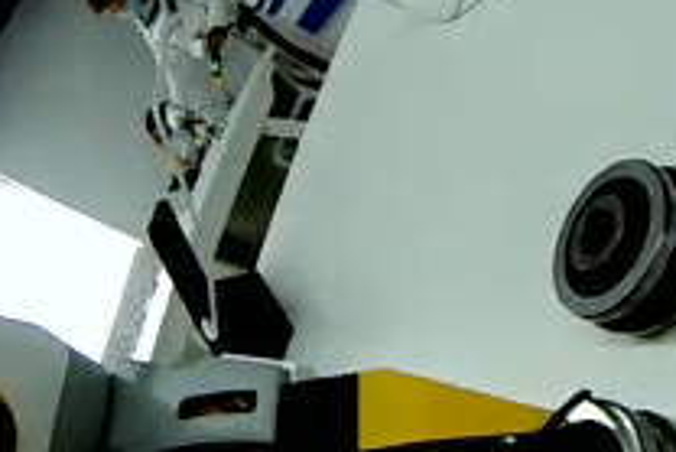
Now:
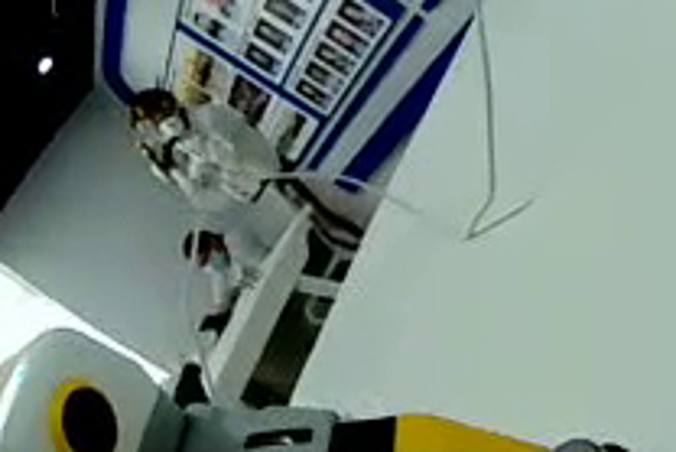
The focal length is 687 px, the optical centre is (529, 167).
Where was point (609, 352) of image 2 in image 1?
[648, 79]
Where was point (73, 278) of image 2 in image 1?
[42, 158]
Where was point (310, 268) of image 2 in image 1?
[276, 110]
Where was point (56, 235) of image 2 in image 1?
[22, 116]
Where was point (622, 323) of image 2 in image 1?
[660, 48]
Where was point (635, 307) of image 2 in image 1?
[674, 29]
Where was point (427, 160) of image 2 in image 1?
out of view
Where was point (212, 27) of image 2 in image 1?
out of view
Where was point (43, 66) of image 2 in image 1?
out of view
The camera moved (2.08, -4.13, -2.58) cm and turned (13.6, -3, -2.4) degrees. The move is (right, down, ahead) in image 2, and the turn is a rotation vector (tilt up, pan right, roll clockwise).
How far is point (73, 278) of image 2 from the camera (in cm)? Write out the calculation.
Same point in image 1: (42, 158)
Lens distortion: too large to triangulate
Depth by eye: about 351.0 cm
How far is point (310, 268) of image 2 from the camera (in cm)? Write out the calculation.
Same point in image 1: (276, 110)
Lens distortion: too large to triangulate
Depth by eye: about 220.4 cm
